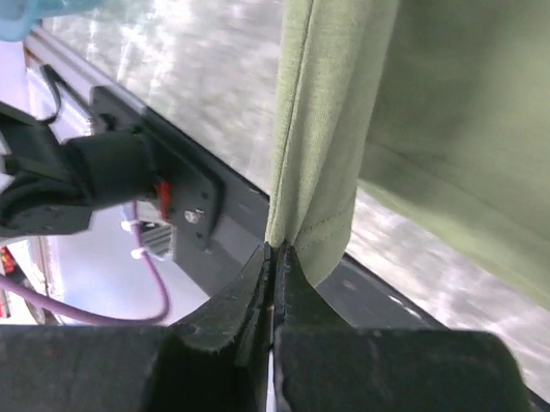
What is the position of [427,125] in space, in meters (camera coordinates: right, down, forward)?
(0.071, -0.038, 0.187)

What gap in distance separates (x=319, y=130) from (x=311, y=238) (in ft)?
0.14

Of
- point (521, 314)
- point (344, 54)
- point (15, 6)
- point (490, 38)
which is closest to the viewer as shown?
point (344, 54)

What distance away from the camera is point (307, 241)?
0.15 meters

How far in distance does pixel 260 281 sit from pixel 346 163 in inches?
2.66

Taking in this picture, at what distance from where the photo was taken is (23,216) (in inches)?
10.69

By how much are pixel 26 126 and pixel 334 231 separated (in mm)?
244

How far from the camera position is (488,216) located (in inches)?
7.00

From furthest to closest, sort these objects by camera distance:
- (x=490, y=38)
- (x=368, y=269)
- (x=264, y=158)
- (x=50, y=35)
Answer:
(x=50, y=35)
(x=264, y=158)
(x=368, y=269)
(x=490, y=38)

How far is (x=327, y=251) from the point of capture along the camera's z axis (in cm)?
16.6

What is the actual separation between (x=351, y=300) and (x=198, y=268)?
16.5 cm

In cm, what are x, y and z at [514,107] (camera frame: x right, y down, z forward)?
(9.7, -4.0, 15.9)

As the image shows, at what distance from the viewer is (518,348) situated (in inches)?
7.32

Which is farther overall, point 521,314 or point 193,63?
point 193,63

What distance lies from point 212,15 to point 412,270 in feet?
0.67

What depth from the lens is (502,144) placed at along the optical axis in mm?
166

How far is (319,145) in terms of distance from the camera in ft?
0.45

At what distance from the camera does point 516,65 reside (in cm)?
15.5

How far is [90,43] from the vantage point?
15.92 inches

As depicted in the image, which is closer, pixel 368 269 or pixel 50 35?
pixel 368 269

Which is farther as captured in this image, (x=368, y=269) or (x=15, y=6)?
(x=15, y=6)

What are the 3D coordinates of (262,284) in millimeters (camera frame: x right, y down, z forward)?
(-3, 20, 105)

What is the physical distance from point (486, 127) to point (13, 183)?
0.27 meters
